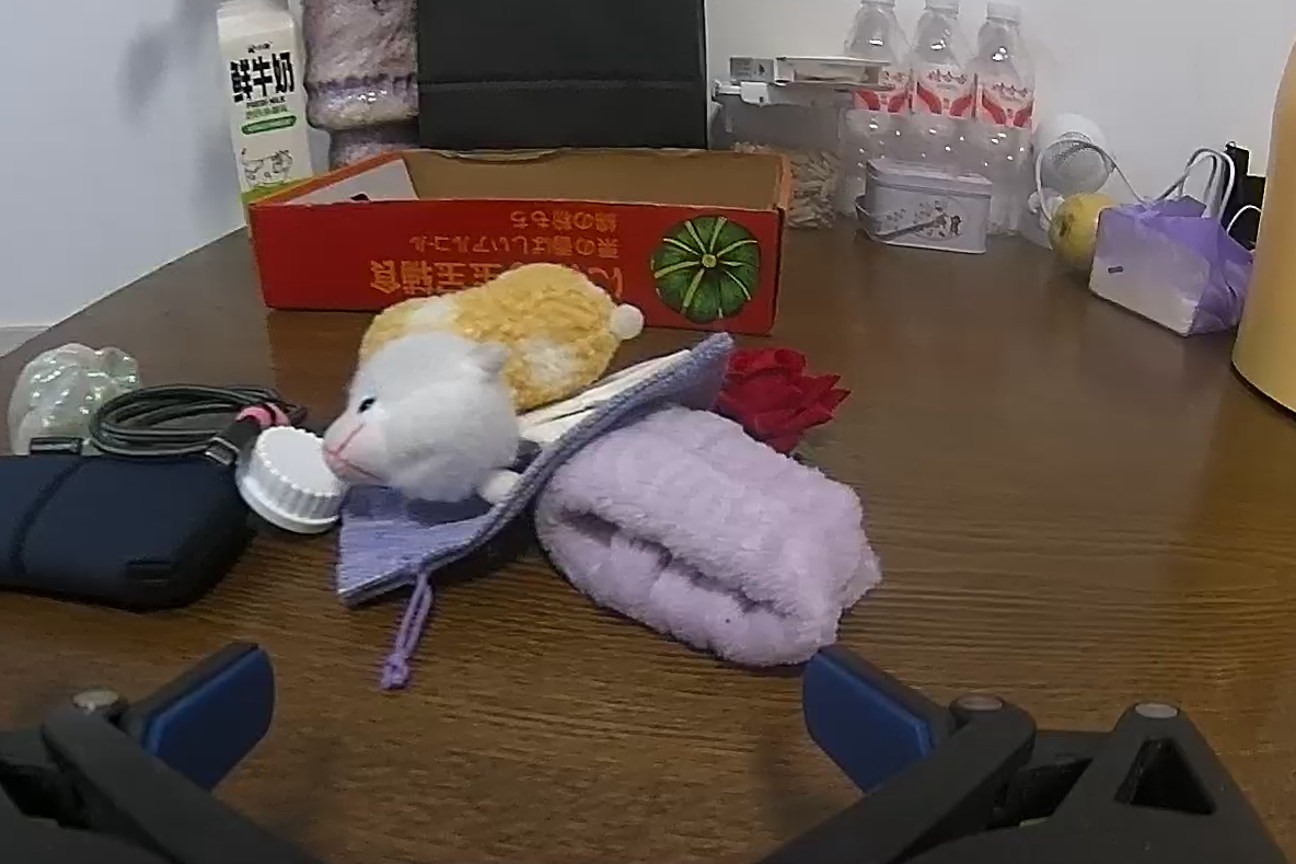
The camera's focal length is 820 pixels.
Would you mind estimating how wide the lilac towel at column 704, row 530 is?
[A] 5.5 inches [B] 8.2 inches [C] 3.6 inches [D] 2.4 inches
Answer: D
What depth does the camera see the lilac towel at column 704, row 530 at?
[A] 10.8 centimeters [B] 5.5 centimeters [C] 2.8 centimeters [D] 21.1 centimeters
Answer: D
